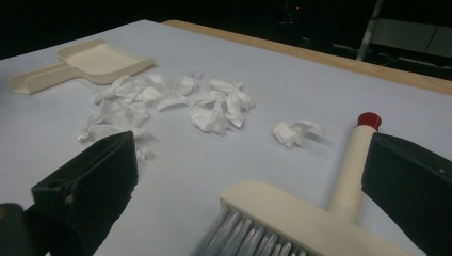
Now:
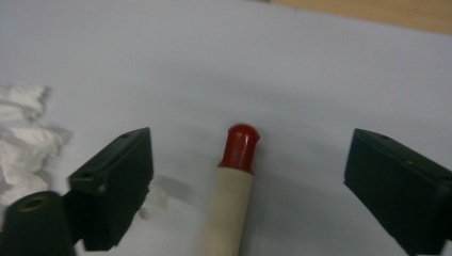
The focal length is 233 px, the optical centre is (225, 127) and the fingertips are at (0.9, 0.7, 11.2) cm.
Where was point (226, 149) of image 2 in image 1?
[364, 119]
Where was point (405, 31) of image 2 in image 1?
out of view
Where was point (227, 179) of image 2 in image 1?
[366, 129]
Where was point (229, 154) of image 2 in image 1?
[366, 120]
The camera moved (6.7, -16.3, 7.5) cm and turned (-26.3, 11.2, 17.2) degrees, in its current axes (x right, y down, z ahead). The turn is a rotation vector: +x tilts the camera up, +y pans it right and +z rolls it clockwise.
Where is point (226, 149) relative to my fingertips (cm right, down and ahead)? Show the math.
Same point in image 1: (364, 119)
Lens distortion: small
Without the rotation = (364, 119) rotated by (26.3, -11.2, -17.2) degrees = (300, -30)
Shift in y = -30 - 149 = -179 px
Pixels from centre = -30 - 127 = -157 px
Depth = (focal length · move down - pixels from centre · move ahead) / shift = (233 · (-16.3) - (-157) · 7.5) / (-179) = (-3797.9 - (-1177.5)) / (-179) = -2620.4 / (-179) = 14.6 cm
Right of the camera = (x - centre x) · depth / focal length = (226 - 225) · 14.6 / 233 = 0.1 cm
Down from the camera = (y - centre y) · depth / focal length = (149 - 127) · 14.6 / 233 = 1.4 cm
Offset = (right, down, depth) - fingertips = (0.1, 1.4, 14.6) - (0.9, 0.7, 11.2) = (-0.8, 0.7, 3.4) cm
If I closed now, would that point be between the fingertips? no
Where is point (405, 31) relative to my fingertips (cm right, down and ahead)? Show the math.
Same point in image 1: out of view, so can't triangulate
Estimated depth ≈ 19.8 cm
Right of the camera ≈ 15.5 cm
Down from the camera ≈ -8.3 cm
Offset = (right, down, depth) - fingertips = (15.5, -8.3, 19.8) - (0.9, 0.7, 11.2) = (14.6, -9.0, 8.6) cm
If I closed now, would that point be between the fingertips? no
